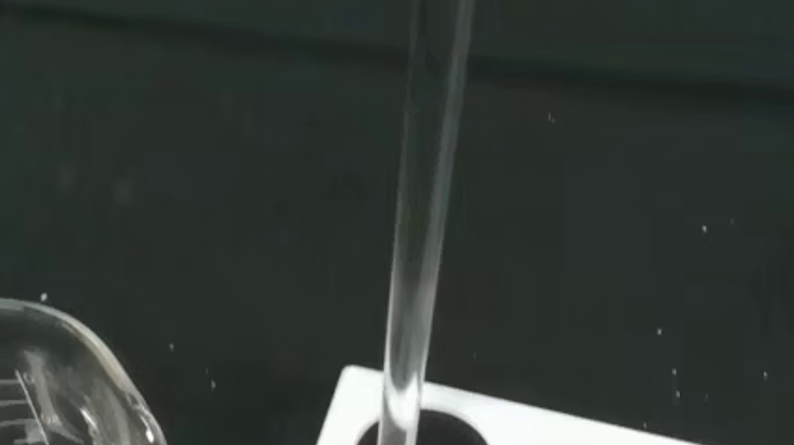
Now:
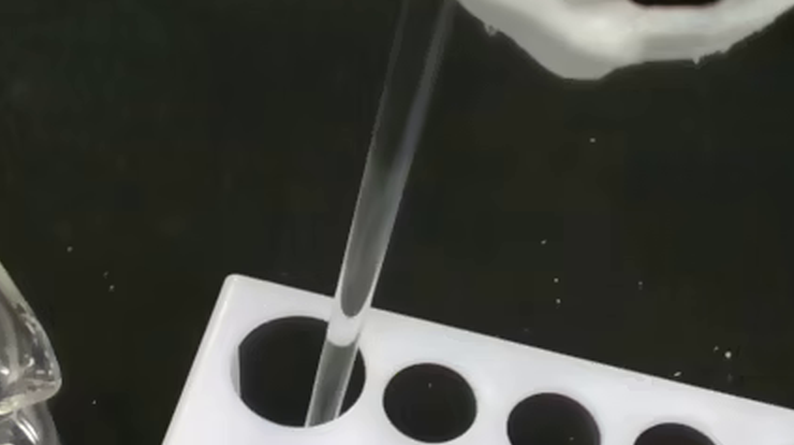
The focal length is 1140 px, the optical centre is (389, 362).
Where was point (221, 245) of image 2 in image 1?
[326, 338]
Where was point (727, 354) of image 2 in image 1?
out of view
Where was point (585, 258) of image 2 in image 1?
[709, 346]
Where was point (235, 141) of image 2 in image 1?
[339, 233]
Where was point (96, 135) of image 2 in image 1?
[200, 230]
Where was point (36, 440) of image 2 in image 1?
out of view
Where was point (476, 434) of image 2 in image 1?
out of view
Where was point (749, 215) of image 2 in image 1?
out of view
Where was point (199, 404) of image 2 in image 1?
out of view
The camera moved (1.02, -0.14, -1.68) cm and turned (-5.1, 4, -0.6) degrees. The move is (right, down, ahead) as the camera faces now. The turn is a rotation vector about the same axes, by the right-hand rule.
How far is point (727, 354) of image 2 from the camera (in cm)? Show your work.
Same point in image 1: out of view, so can't triangulate
Estimated depth ≈ 37.9 cm
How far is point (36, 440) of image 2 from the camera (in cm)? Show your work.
Same point in image 1: out of view, so can't triangulate
Estimated depth ≈ 28.3 cm
